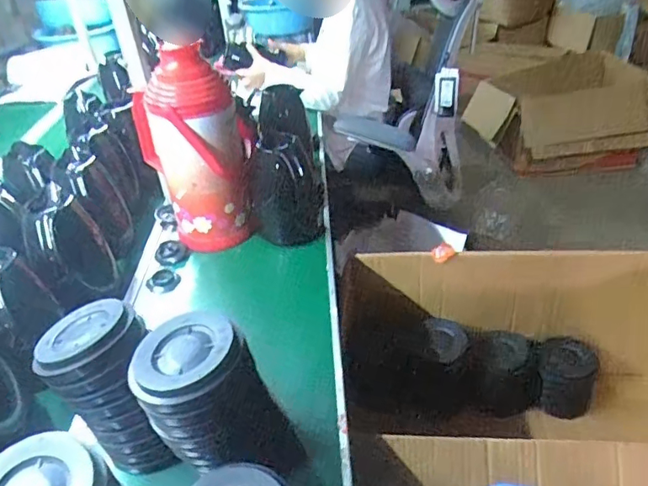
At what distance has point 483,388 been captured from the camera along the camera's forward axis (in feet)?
3.543

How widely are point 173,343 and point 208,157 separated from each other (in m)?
0.435

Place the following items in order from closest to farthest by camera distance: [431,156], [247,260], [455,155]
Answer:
[247,260] → [431,156] → [455,155]

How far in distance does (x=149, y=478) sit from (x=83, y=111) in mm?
875

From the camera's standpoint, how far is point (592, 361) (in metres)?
1.033

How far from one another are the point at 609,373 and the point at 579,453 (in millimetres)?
553

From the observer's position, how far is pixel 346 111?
5.138 feet

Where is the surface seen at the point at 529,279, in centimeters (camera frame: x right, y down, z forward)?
(41.0, 7.3, 103.8)

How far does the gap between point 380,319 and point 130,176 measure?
60.6cm

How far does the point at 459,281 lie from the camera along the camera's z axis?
106.1 centimetres

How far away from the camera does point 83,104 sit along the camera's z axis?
1208mm

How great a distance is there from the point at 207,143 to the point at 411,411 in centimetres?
69.6

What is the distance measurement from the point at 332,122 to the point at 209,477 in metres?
1.185

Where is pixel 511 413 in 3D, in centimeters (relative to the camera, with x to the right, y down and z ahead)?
(39.7, 36.1, 110.2)

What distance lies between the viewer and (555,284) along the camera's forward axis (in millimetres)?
1036

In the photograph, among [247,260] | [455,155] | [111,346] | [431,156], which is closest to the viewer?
[111,346]

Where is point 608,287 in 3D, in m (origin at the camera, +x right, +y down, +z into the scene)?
(0.575, 0.089, 1.050)

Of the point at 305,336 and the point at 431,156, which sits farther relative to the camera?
the point at 431,156

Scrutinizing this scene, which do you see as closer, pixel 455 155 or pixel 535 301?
pixel 535 301

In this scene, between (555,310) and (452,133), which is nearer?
(555,310)

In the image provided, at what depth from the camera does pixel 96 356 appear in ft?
1.926

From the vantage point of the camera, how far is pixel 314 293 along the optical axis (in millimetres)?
1079

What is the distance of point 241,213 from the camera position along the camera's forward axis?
3.297ft
